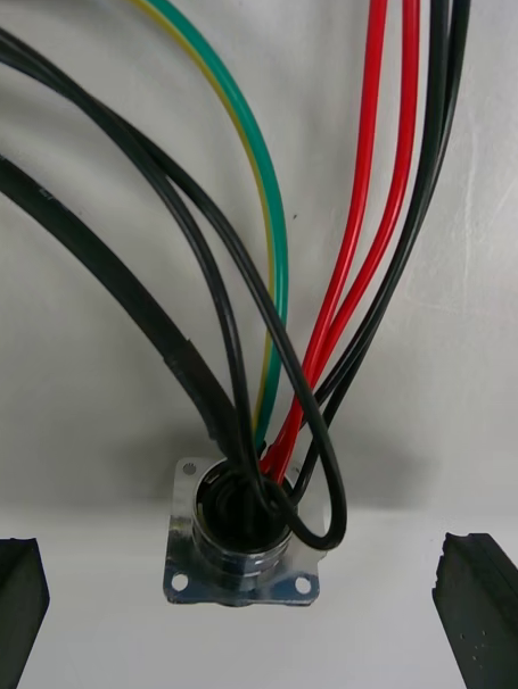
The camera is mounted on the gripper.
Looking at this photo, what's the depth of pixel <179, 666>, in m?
Maybe 0.150 m.
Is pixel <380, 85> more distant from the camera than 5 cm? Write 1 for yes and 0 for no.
1
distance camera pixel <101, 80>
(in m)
0.071 m from the camera.
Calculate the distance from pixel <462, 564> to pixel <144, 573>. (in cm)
It's about 8.6 cm.
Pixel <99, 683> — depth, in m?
Maybe 0.157 m.
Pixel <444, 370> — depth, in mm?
Approximately 94 mm.
